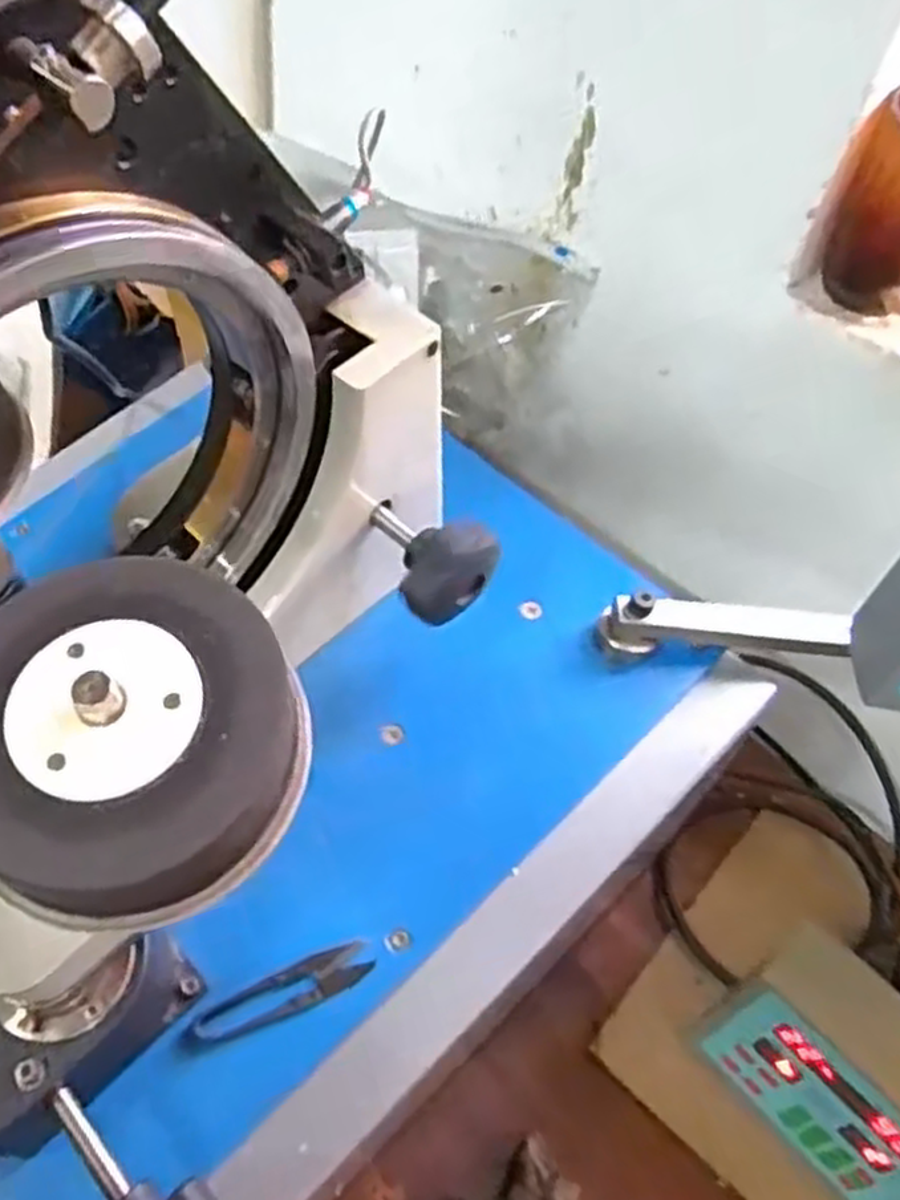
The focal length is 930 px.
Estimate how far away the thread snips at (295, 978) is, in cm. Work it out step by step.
Edges: (183, 1040), (366, 951)
Physical size: about 10.7 cm
Size in pixels = sqrt((366 - 183)^2 + (1040 - 951)^2) = 203 px
Depth = focal length * physical size / size in pixels = 930 * 10.7 / 203 = 49.0 cm
